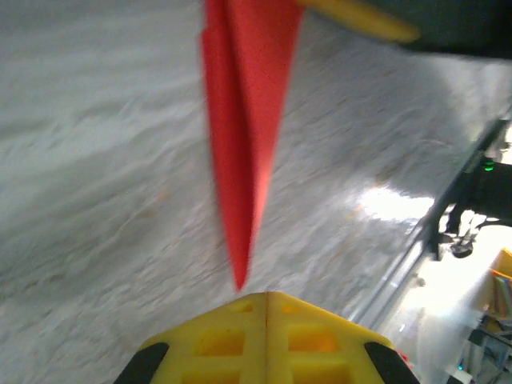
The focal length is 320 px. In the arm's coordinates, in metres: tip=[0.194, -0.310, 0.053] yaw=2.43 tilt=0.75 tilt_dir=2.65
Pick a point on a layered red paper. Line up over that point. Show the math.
Layered red paper: pixel (250, 35)
Going straight down, the gripper lands at: (193, 259)
Gap right in the picture ≈ 0.026 m
Gap up in the picture ≈ 0.082 m
Picture right, in the arm's axes = (cos(yaw), sin(yaw)) = (cos(2.43), sin(2.43)) = (-0.757, 0.653)
Picture up, in the arm's axes = (-sin(yaw), cos(yaw)) = (-0.653, -0.757)
Move = gap right × picture right + gap up × picture up = 0.026 × (-0.757, 0.653) + 0.082 × (-0.653, -0.757) = (-0.073, -0.045) m
New position = tip + move = (0.194, -0.310) + (-0.073, -0.045) = (0.121, -0.355) m
Length of the move = √((-0.073)² + (-0.045)²) = 0.086 m
Lined up before moving (within 0.02 m)? 0.086 ≥ 0.02, so no
